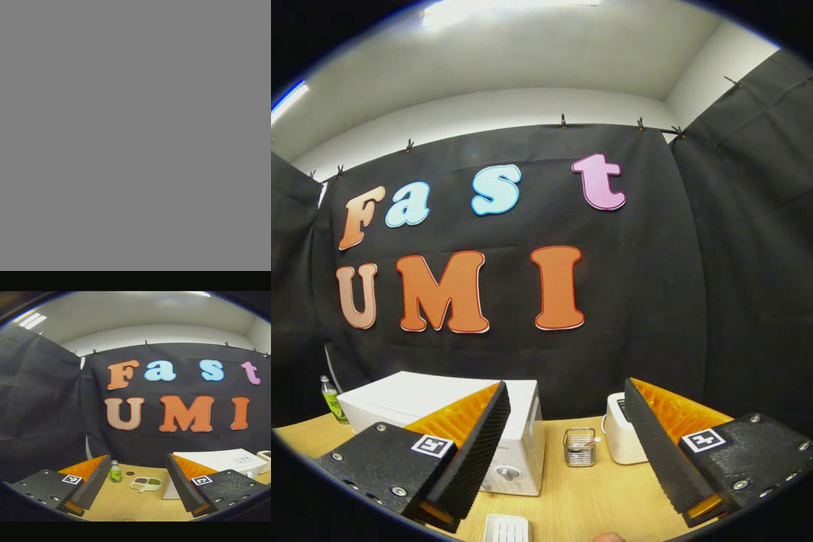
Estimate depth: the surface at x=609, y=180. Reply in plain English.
From where the picture was taken, the surface at x=609, y=180 is about 80.4 cm away.
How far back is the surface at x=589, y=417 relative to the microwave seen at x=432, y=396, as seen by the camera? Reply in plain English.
The depth of the surface at x=589, y=417 minus the depth of the microwave seen at x=432, y=396 comes out to 24.9 cm.
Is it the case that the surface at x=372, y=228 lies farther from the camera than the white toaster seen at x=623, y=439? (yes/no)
Yes.
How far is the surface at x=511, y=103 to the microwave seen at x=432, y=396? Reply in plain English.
The direct distance between the surface at x=511, y=103 and the microwave seen at x=432, y=396 works out to 201.0 cm.
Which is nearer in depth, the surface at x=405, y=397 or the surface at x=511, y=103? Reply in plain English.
Of the surface at x=405, y=397 and the surface at x=511, y=103, the one in front from the camera's view is the surface at x=405, y=397.
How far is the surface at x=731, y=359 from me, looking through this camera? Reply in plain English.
The surface at x=731, y=359 sits 55.7 cm from the camera.
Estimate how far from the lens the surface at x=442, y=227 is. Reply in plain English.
Measured from the camera, the surface at x=442, y=227 is 78.6 cm away.
